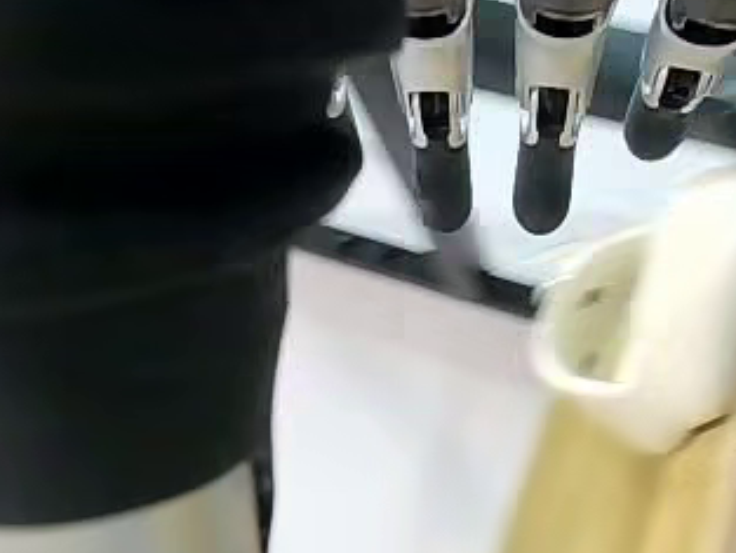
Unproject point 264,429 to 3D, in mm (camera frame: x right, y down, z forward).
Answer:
(-9, 13, 65)

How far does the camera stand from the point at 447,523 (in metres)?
0.473

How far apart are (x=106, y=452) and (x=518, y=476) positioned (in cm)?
44.5

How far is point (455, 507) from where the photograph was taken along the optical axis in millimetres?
474

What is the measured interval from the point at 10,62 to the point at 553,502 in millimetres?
419

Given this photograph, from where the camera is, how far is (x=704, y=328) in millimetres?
208

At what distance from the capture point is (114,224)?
4.7 centimetres

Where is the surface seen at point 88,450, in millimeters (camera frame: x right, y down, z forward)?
(-19, 12, 53)

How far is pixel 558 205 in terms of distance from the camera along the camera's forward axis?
16.3cm

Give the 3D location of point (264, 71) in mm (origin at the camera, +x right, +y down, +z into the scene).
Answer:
(-7, -14, 49)

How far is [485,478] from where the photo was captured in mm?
474

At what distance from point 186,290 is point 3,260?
0.44 inches

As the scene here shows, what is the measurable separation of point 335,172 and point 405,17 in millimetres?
14

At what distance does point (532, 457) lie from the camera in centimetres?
42.4

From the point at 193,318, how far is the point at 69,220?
11 mm

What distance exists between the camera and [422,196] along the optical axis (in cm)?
16.4

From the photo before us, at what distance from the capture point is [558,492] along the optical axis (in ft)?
1.357

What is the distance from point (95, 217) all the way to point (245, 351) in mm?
17
